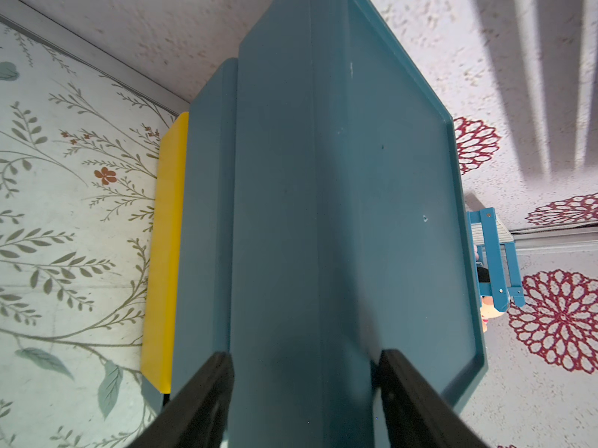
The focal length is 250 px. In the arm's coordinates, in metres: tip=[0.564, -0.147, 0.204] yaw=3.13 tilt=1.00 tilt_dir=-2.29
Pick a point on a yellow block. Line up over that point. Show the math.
Yellow block: pixel (158, 336)
Going straight down, the gripper lands at: (158, 317)
Offset right in the picture ~ -0.016 m
Offset up in the picture ~ -0.006 m
Picture right, in the arm's axes = (cos(yaw), sin(yaw)) = (cos(3.13), sin(3.13)) = (-1.000, 0.012)
Picture up, in the arm's axes = (-sin(yaw), cos(yaw)) = (-0.012, -1.000)
Move = offset right * picture right + offset up * picture up = -0.016 * (-1.000, 0.012) + (-0.006) * (-0.012, -1.000) = (0.016, 0.006) m
Target = tip + move = (0.564, -0.147) + (0.016, 0.006) = (0.580, -0.141) m
Distance to move = sqrt(0.016**2 + 0.006**2) = 0.017 m
Lined up before the move (within 0.02 m)? 0.017 < 0.02, so yes
